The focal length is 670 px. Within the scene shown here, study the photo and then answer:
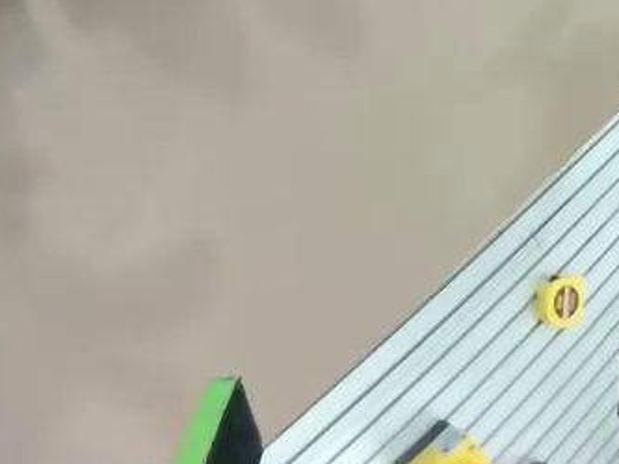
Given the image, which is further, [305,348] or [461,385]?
[461,385]

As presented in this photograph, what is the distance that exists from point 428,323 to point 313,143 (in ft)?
0.934

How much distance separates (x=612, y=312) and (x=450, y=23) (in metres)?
0.467

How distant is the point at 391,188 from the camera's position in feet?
1.689

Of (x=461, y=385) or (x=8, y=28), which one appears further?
(x=461, y=385)

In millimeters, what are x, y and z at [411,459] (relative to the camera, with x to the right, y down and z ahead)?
(103, 244, 691)

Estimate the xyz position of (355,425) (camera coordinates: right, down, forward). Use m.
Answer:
(0.043, 0.197, 0.667)

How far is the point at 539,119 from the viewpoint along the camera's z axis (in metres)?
0.564

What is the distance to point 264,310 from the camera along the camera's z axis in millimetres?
483

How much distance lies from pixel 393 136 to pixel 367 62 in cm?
6.0

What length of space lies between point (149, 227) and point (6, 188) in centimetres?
10.1

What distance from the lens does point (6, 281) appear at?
417mm

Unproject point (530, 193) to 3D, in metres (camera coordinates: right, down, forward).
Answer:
(0.191, -0.032, 0.563)

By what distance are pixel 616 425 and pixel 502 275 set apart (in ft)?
0.963

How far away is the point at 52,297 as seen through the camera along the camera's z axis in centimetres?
43.0

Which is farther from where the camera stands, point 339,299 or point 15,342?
point 339,299

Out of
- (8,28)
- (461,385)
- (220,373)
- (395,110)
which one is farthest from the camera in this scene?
(461,385)

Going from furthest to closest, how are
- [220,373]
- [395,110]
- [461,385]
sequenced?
[461,385]
[395,110]
[220,373]

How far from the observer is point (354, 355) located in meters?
0.510

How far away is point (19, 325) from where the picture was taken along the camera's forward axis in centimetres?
42.2

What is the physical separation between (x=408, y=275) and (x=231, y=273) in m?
0.140

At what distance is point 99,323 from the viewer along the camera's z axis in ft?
1.449

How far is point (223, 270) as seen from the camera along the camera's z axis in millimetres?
471
